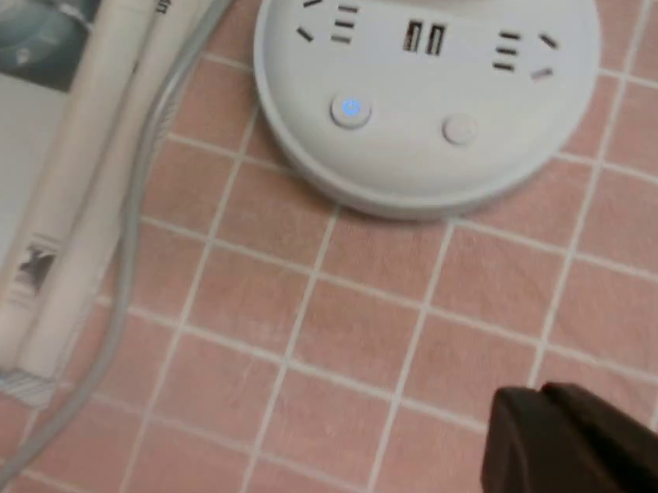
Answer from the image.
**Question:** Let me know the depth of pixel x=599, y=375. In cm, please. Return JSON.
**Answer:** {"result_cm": 29.5}

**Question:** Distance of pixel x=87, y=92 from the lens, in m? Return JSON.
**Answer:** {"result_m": 0.277}

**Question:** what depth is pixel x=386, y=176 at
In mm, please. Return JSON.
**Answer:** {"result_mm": 276}

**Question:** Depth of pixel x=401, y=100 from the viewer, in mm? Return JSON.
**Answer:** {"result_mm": 278}

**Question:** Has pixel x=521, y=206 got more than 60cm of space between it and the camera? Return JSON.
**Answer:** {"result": false}

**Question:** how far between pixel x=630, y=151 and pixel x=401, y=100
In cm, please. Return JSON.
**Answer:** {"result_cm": 10.1}

